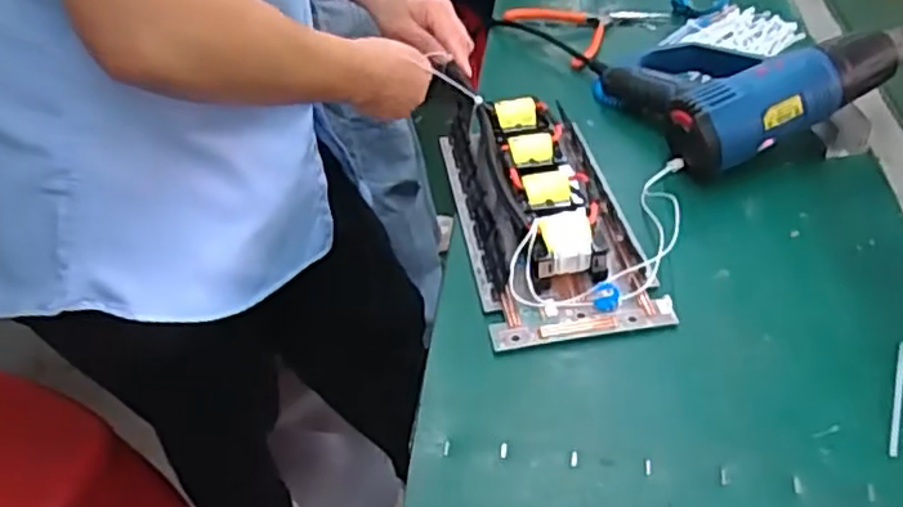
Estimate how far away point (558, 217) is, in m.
0.642
